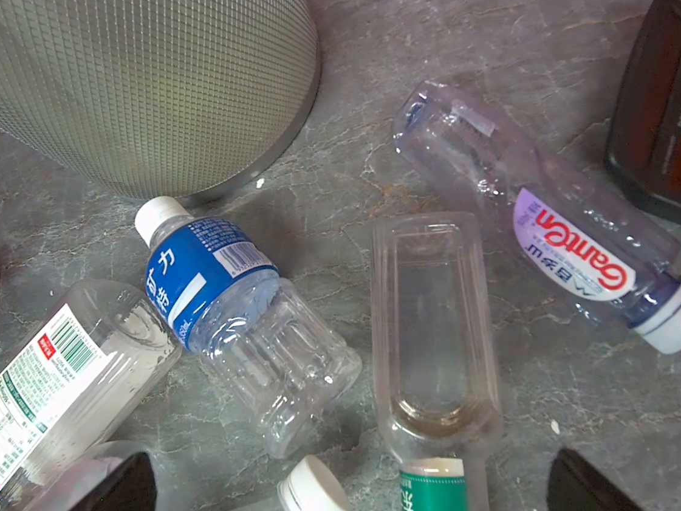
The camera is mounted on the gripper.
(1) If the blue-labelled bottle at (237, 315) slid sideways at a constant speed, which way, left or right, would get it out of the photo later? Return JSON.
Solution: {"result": "right"}
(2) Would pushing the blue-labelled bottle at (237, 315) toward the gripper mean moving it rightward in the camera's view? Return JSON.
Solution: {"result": "yes"}
